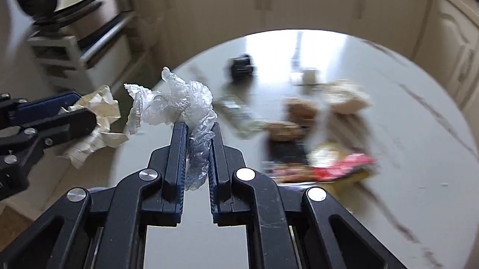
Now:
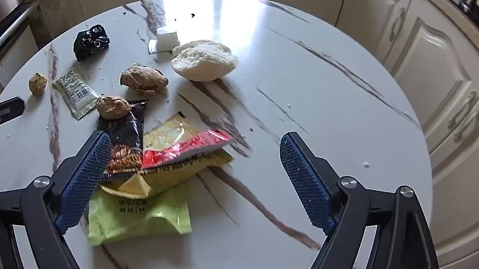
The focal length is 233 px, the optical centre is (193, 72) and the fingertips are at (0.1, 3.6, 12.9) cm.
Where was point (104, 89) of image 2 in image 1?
[265, 113]
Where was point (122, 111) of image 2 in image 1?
[294, 135]
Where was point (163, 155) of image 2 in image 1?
[331, 171]
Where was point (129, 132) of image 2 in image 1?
[300, 152]
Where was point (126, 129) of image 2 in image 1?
[298, 150]
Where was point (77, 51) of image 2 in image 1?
[233, 76]
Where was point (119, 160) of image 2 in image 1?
[296, 175]
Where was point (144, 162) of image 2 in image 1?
[319, 177]
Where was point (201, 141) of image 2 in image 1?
[357, 161]
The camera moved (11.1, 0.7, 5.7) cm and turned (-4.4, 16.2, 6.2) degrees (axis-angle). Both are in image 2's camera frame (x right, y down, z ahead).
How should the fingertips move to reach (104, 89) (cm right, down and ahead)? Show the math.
Match in image 1: (265, 113)
Lens distortion: too large to triangulate
Estimated depth ≈ 25.0 cm
Right of the camera ≈ -10.2 cm
Down from the camera ≈ 1.9 cm
From the fingertips = (right, down, depth) - fingertips = (-10.2, 1.9, 25.0) - (0.1, 3.6, 12.9) = (-10.3, -1.7, 12.1) cm
Is that point where the fingertips would close? no
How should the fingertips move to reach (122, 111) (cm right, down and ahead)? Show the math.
Match in image 1: (294, 135)
Lens distortion: too large to triangulate
Estimated depth ≈ 20.5 cm
Right of the camera ≈ -6.6 cm
Down from the camera ≈ 3.6 cm
From the fingertips = (right, down, depth) - fingertips = (-6.6, 3.6, 20.5) - (0.1, 3.6, 12.9) = (-6.7, 0.0, 7.6) cm
Is that point where the fingertips would close? no
